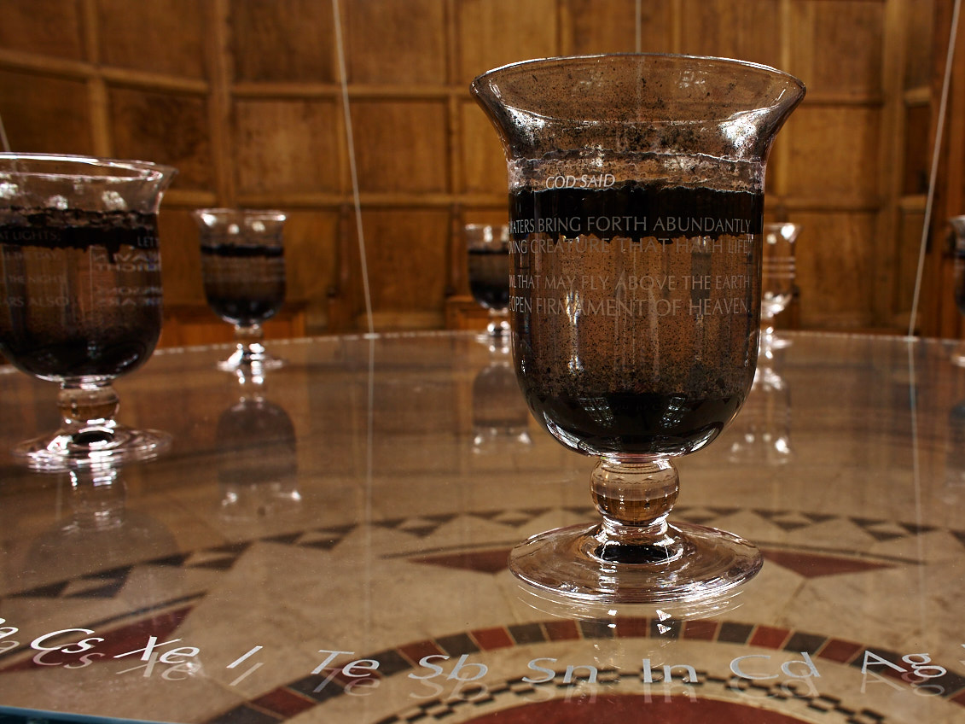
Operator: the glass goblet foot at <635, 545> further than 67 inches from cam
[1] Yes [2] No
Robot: 2
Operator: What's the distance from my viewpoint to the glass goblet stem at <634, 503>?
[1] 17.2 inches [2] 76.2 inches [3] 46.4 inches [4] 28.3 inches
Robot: 4
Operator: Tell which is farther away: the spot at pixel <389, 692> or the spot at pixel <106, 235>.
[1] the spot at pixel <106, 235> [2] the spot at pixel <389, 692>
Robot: 1
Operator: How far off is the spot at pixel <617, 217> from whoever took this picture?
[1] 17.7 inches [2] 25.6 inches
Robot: 2
